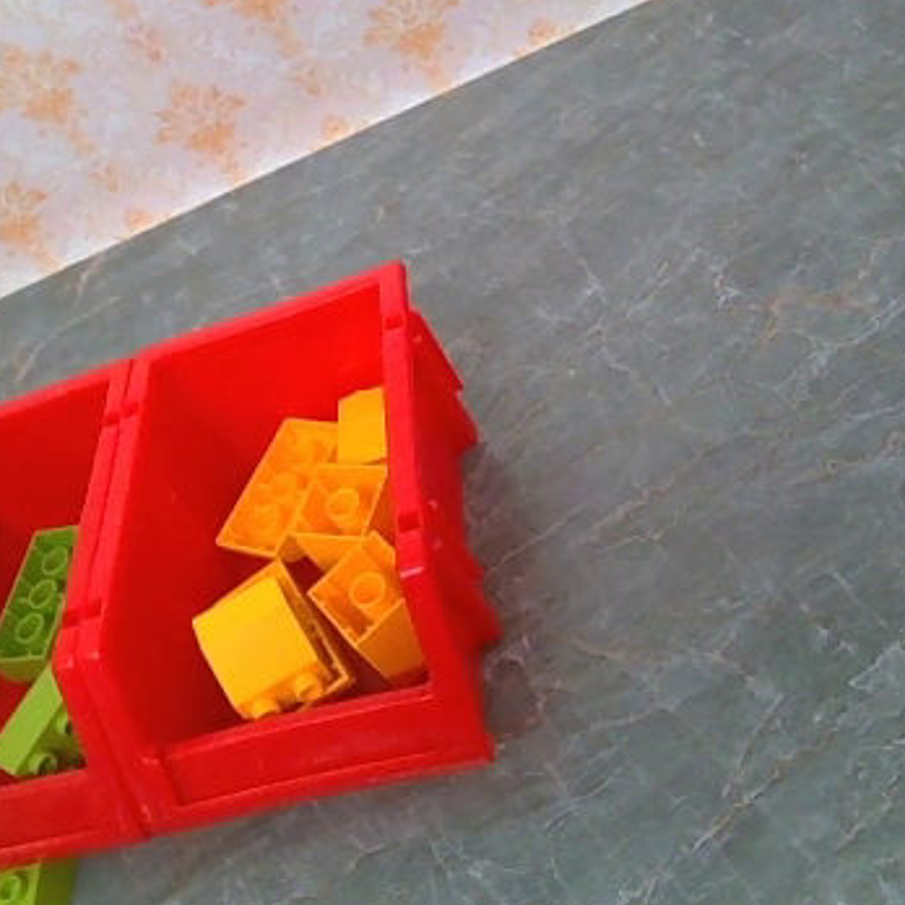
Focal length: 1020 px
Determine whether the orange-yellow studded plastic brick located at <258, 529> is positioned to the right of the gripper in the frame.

No

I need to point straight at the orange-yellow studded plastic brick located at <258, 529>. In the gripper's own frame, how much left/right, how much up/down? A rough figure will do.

Left by 8 cm, down by 14 cm

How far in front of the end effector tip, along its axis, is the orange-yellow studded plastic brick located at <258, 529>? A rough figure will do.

25 cm

